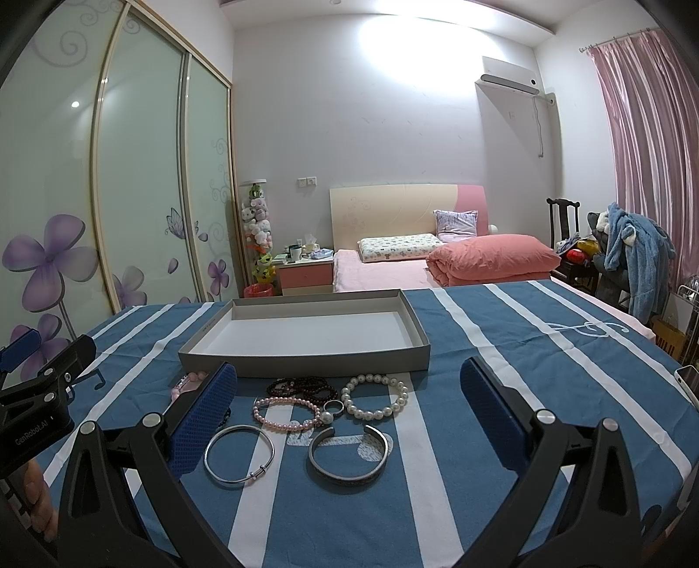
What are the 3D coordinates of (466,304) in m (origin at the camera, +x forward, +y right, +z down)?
(0.470, 0.218, 0.038)

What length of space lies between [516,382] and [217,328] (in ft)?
1.477

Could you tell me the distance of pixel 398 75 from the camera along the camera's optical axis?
195.9 cm

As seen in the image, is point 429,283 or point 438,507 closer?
point 438,507

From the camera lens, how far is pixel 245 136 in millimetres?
2097

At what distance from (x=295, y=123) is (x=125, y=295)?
1.978 metres

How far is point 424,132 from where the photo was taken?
213.5 centimetres

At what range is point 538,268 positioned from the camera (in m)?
1.175

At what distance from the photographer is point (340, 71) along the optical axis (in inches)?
76.42

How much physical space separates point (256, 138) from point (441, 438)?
8.469ft

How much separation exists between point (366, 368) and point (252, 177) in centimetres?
237.2

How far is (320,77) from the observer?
6.412ft

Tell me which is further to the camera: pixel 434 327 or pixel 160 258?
pixel 160 258

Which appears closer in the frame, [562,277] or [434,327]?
[434,327]

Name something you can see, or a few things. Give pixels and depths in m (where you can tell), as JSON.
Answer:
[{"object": "open silver cuff", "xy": [348, 456], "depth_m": 0.194}, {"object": "empty grey box lid", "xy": [306, 364], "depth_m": 0.294}, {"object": "ring", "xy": [334, 406]}, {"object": "small pink bead bracelet", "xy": [286, 412]}, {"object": "pearl bracelet", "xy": [374, 396]}, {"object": "dark red bead bracelet", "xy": [302, 386]}]

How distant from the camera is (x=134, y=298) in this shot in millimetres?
976

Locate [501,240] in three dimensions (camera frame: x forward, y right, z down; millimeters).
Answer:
(1325, 850, -244)

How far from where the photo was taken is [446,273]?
1.371 metres
